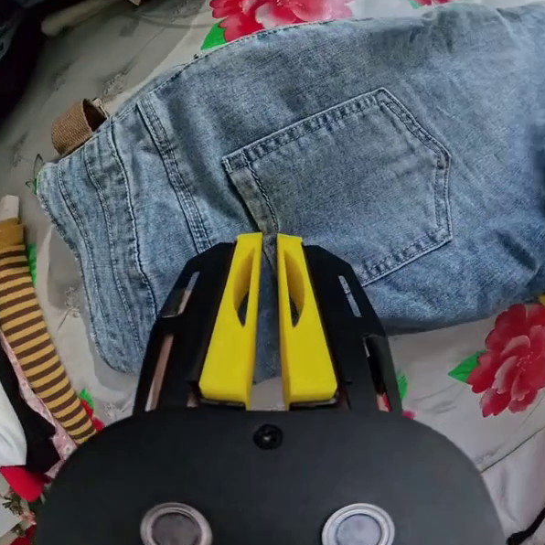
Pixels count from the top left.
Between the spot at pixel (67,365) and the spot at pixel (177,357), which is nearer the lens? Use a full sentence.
In this photo, of the spot at pixel (177,357) and the spot at pixel (67,365), the one closer to the camera is the spot at pixel (177,357).
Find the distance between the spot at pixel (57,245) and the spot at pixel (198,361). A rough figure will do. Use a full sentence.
The estimated distance from the spot at pixel (198,361) to the spot at pixel (57,245) is 27 centimeters.
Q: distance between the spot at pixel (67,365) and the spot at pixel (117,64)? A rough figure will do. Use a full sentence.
Measured in 3D, the distance from the spot at pixel (67,365) to the spot at pixel (117,64) is 35 centimeters.
